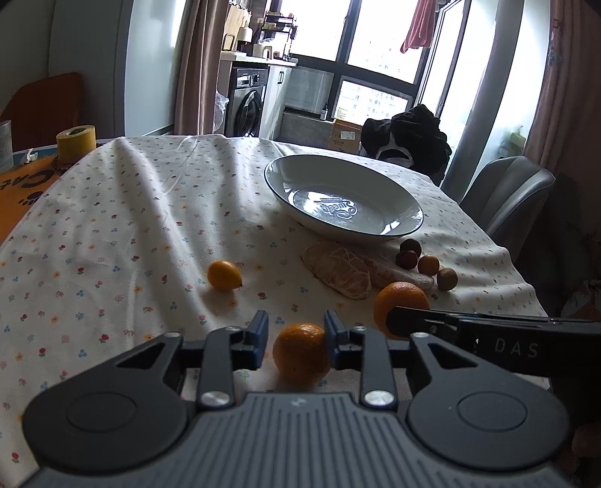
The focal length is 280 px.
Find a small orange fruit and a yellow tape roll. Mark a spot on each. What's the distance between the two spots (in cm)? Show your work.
Small orange fruit: at (224, 277), depth: about 21.3 cm
Yellow tape roll: at (78, 141), depth: about 34.2 cm
Gap across the image: about 38.0 cm
Depth gap = 34.2 - 21.3 = 12.9 cm
Straight-line distance = sqrt(gap across the image^2 + depth gap^2) = sqrt(38.0^2 + 12.9^2) = 40.1 cm
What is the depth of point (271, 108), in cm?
224.3
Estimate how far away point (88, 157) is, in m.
0.339
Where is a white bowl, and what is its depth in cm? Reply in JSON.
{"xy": [343, 200], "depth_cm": 37.9}
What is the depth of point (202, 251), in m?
0.251
